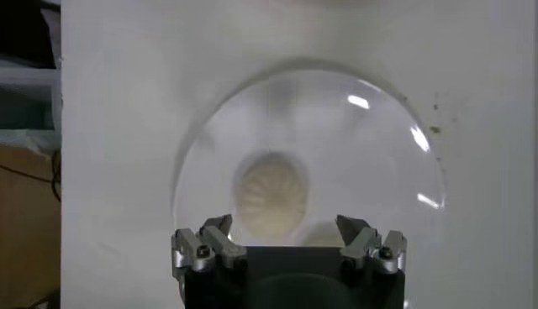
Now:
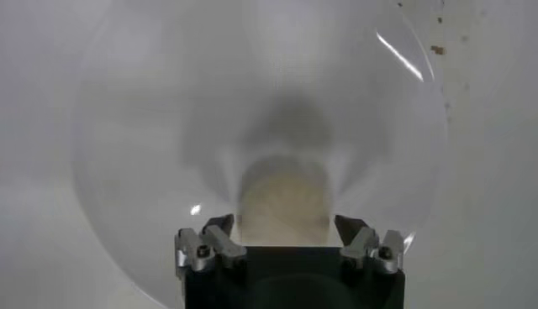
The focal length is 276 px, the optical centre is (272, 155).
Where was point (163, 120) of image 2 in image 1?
[237, 198]
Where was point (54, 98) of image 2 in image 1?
[153, 186]
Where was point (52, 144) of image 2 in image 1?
[153, 220]
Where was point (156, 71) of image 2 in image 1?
[231, 162]
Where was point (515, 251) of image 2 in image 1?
[509, 277]
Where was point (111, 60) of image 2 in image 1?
[197, 156]
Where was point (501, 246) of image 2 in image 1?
[497, 273]
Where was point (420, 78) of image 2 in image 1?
[429, 151]
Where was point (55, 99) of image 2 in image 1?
[154, 186]
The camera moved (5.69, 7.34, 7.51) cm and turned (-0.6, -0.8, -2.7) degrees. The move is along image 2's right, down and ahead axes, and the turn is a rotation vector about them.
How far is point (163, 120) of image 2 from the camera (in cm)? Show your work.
In image 1: (237, 198)
Lens distortion: small
Corrected for the turn = (237, 198) rotated by (0.6, 0.8, 2.7) degrees = (239, 193)
Shift in x = 239 - 163 = 76 px
Pixels from centre = 239 - 272 = -33 px
Depth = (focal length * move right - pixels from centre * move ahead) / shift = (276 * 5.69 - (-33) * 7.51) / 76 = (1570.44 - (-247.83)) / 76 = 1818.27 / 76 = 23.9 cm
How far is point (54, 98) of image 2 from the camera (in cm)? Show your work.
In image 1: (153, 186)
Lens distortion: small
Corrected for the turn = (153, 186) rotated by (0.6, 0.8, 2.7) degrees = (156, 177)
Shift in x = 156 - 54 = 102 px
Pixels from centre = 156 - 272 = -116 px
Depth = (focal length * move right - pixels from centre * move ahead) / shift = (276 * 5.69 - (-116) * 7.51) / 102 = (1570.44 - (-871.16)) / 102 = 2441.6 / 102 = 23.9 cm
